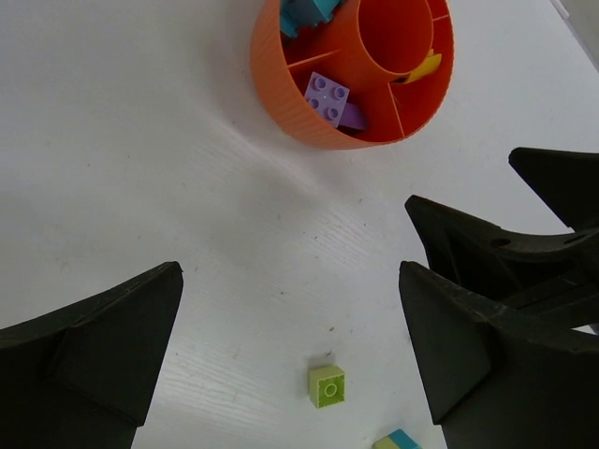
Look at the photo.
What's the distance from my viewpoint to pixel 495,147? 44.8 cm.
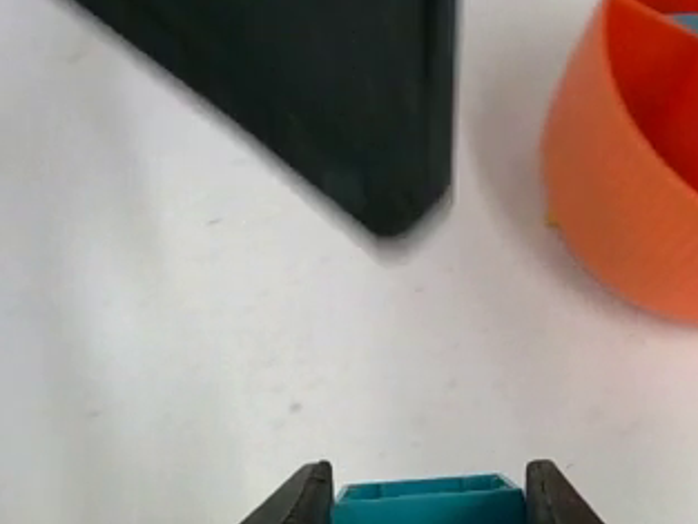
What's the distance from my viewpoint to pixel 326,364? 34.9 cm.
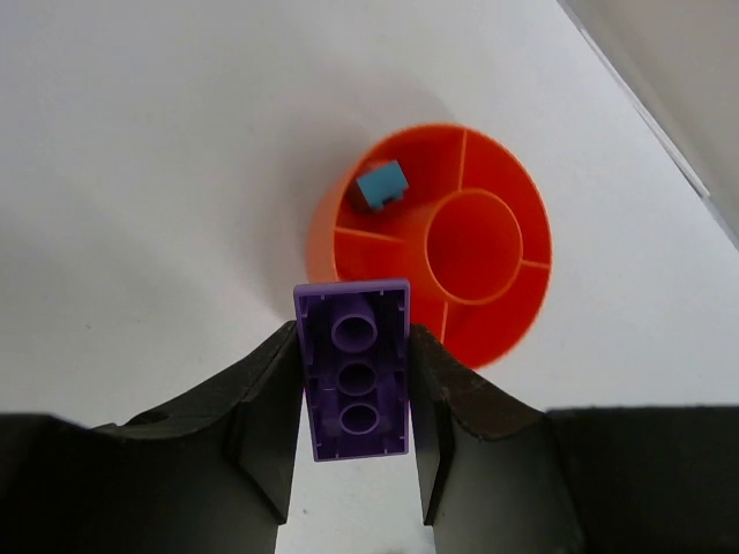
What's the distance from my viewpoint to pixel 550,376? 41.0 cm.
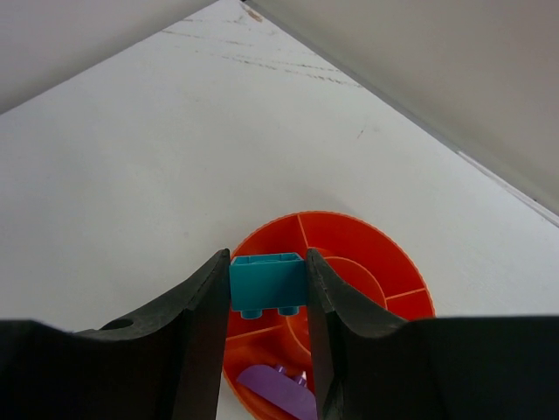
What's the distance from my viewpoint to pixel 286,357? 24.3 cm.
